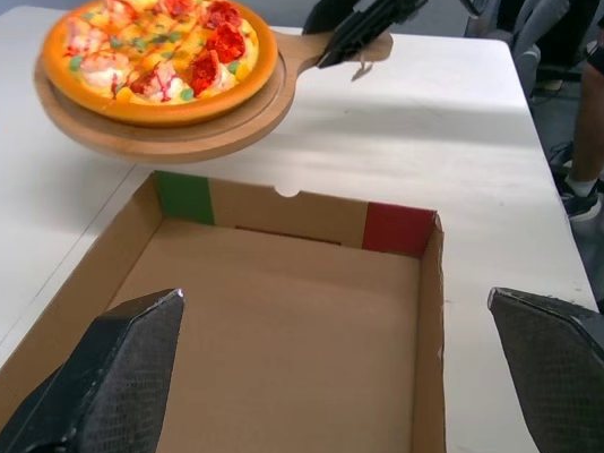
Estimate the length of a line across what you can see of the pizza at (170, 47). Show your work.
True size: about 15.3 cm
Endpoints: (44, 49), (270, 46)
Size in pixels = sqrt((270 - 44)^2 + (49 - 46)^2) = 226 px
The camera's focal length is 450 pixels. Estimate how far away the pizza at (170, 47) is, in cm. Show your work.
Distance = focal length * true size / size in pixels = 450 * 15.3 / 226 = 30.5 cm
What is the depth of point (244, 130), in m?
0.29
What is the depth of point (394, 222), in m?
0.32
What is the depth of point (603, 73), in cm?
97.9
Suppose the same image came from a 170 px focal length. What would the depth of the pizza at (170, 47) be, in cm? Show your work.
Distance = focal length * true size / size in pixels = 170 * 15.3 / 226 = 11.5 cm
